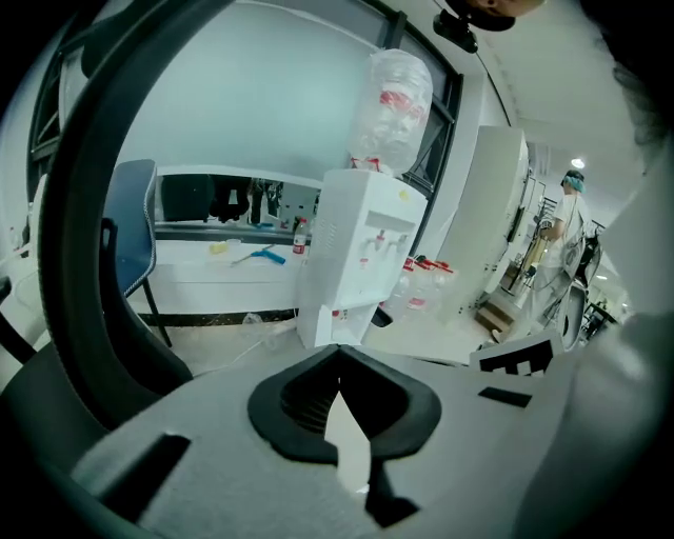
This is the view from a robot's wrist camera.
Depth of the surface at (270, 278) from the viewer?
The surface at (270, 278) appears at a camera distance of 770 mm.

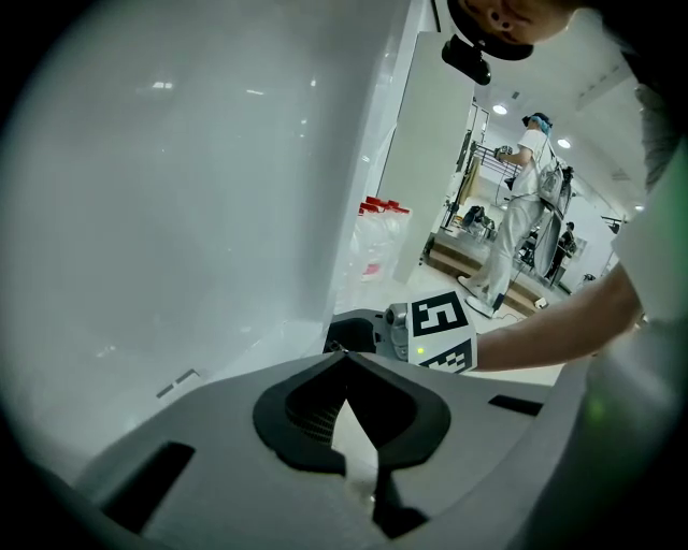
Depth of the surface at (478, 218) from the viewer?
The surface at (478, 218) appears at a camera distance of 2661 mm.

